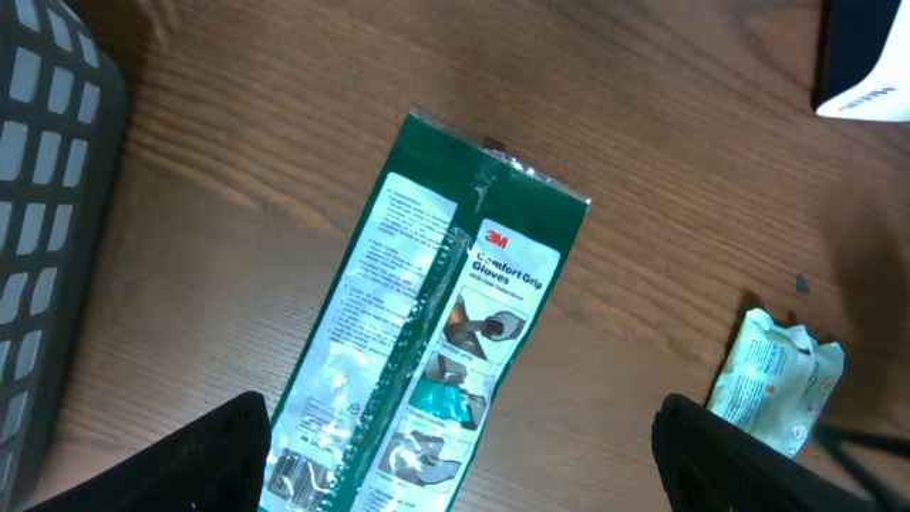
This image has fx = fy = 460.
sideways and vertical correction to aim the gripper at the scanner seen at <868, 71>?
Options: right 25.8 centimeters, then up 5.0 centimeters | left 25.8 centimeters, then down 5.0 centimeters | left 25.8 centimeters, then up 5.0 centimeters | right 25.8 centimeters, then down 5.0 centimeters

right 25.8 centimeters, then up 5.0 centimeters

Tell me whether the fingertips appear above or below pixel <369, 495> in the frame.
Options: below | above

above

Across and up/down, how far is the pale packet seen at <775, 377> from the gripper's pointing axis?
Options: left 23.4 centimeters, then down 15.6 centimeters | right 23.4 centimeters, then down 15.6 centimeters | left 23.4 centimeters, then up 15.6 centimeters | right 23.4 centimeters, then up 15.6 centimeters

right 23.4 centimeters, then down 15.6 centimeters

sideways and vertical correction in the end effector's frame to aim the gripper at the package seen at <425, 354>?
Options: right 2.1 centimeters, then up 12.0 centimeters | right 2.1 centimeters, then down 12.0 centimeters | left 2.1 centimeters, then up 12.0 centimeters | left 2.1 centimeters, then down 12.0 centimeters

left 2.1 centimeters, then down 12.0 centimeters

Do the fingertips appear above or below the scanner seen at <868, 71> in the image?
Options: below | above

below

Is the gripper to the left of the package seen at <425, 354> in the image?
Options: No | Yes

No

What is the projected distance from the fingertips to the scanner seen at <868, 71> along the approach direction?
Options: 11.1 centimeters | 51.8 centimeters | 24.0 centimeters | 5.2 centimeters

24.0 centimeters

